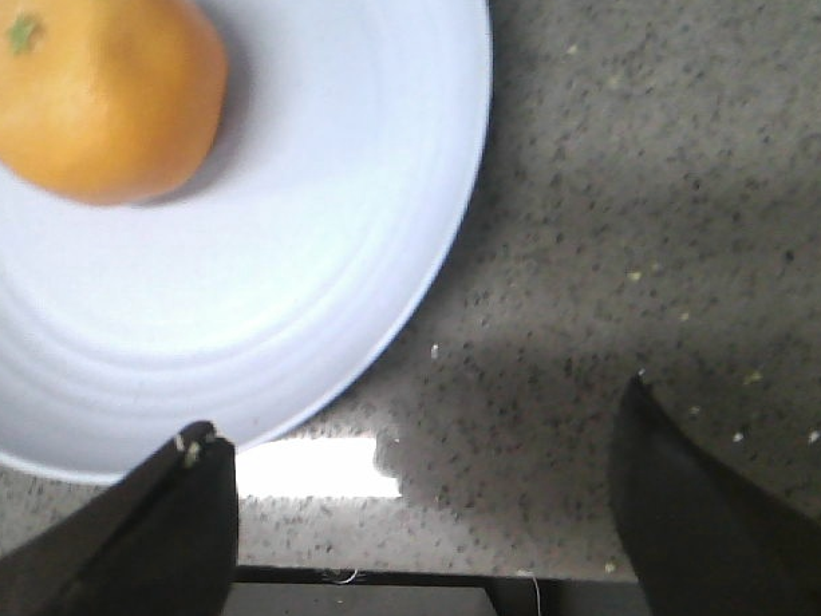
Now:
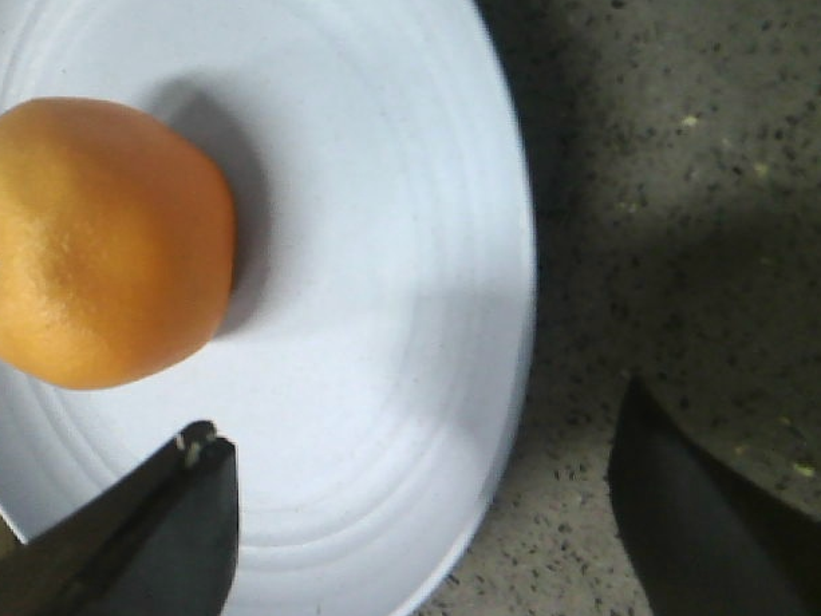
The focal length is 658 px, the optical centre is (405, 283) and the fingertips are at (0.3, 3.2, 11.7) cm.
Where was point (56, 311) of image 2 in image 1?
[102, 81]
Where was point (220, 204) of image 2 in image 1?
[220, 68]
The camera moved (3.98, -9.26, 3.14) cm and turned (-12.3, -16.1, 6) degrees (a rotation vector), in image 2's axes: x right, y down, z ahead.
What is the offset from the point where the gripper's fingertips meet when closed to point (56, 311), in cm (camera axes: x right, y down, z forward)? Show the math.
In image 1: (102, 81)
Lens distortion: small
With the camera's turn undone = (102, 81) rotated by (12.3, 16.1, -6) degrees = (264, -36)
Disparity in y = -36 - 311 = -347 px
Pixels from centre = -36 - 283 = -319 px
Depth = (focal length * move down - pixels from centre * move ahead) / disparity = (658 * (-9.26) - (-319) * 3.14) / (-347) = (-6093.08 - (-1001.66)) / (-347) = -5091.42 / (-347) = 14.7 cm
Right of the camera = (x - centre x) * depth / focal length = (56 - 405) * 14.7 / 658 = -7.8 cm
Down from the camera = (y - centre y) * depth / focal length = (311 - 283) * 14.7 / 658 = 0.6 cm
From the fingertips = (right, down, depth) - fingertips = (-7.8, 0.6, 14.7) - (0.3, 3.2, 11.7) = (-8.1, -2.6, 3.0) cm
Is that point where the fingertips would close? no
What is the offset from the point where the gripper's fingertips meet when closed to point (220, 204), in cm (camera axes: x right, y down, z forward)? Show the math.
In image 1: (220, 68)
Lens distortion: small
With the camera's turn undone = (220, 68) rotated by (12.3, 16.1, -6) degrees = (372, -76)
Disparity in y = -76 - 204 = -280 px
Pixels from centre = -76 - 283 = -359 px
Depth = (focal length * move down - pixels from centre * move ahead) / disparity = (658 * (-9.26) - (-359) * 3.14) / (-280) = (-6093.08 - (-1127.26)) / (-280) = -4965.82 / (-280) = 17.7 cm
Right of the camera = (x - centre x) * depth / focal length = (220 - 405) * 17.7 / 658 = -5.0 cm
Down from the camera = (y - centre y) * depth / focal length = (204 - 283) * 17.7 / 658 = -2.1 cm
From the fingertips = (right, down, depth) - fingertips = (-5.0, -2.1, 17.7) - (0.3, 3.2, 11.7) = (-5.3, -5.3, 6.0) cm
Is that point where the fingertips would close? no
